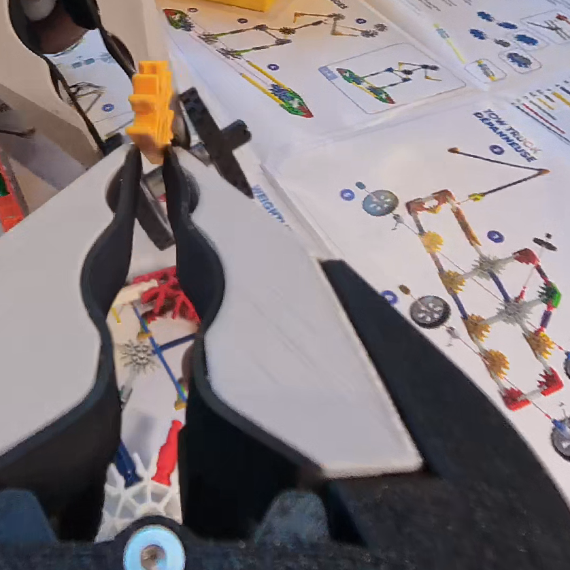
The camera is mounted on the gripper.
Question: Work out how much farther point (564, 441) lies from the camera than point (269, 456) does.
(a) 70.4 cm (b) 6.9 cm (c) 14.9 cm (d) 32.4 cm
Answer: c

Question: Nearer to camera: point (441, 34), or point (480, 260)?
(a) point (441, 34) (b) point (480, 260)
Answer: b

Question: Point (13, 377) — depth?
(a) 3.2 cm (b) 1.5 cm (c) 7.0 cm
Answer: c

Question: Kindly provide the distance between point (374, 444) and point (412, 135).
(a) 25.2 cm (b) 15.3 cm
Answer: a

Question: What's the camera's distance to point (374, 444)?
(a) 14.7 cm (b) 7.4 cm (c) 3.7 cm (d) 29.4 cm
Answer: b

